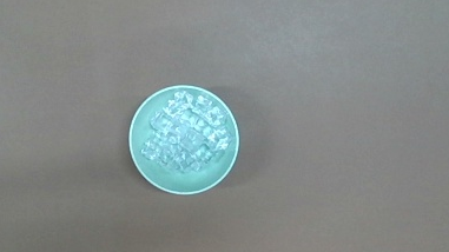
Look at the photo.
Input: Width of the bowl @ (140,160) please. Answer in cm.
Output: 13.7
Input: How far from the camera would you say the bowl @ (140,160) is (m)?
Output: 0.574
